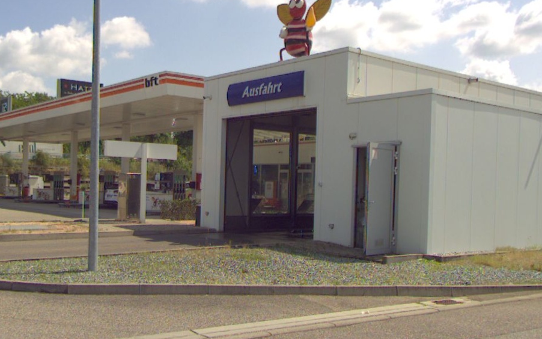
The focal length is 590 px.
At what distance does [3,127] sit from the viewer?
133 ft

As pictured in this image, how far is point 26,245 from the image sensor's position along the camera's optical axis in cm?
1152

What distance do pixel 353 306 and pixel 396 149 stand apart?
219 inches

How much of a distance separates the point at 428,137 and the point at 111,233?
7.58 meters

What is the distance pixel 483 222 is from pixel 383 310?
720 cm

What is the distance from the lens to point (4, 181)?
4930 centimetres

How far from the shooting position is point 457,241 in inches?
538

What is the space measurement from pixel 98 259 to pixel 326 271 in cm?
376

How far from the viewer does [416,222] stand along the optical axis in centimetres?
1279

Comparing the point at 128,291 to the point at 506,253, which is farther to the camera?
the point at 506,253

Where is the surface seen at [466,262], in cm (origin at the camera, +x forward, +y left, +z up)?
(1185, -356, -169)

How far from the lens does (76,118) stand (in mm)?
33852

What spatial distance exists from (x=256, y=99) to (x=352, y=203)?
3998 mm

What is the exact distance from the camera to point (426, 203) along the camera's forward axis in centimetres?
1280

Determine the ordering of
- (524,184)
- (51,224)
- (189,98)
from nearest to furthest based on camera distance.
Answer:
(51,224), (524,184), (189,98)

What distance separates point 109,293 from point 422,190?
7.26m

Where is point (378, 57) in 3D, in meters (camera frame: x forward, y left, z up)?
(15.17, -2.51, 2.60)

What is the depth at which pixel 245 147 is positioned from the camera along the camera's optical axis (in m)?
19.3

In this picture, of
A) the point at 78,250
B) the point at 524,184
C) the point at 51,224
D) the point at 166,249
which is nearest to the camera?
the point at 78,250

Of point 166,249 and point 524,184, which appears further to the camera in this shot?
point 524,184

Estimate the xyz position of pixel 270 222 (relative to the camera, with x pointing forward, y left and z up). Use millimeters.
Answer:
(19895, 54, -1695)

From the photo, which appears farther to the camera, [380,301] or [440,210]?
[440,210]

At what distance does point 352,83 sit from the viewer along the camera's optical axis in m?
14.6
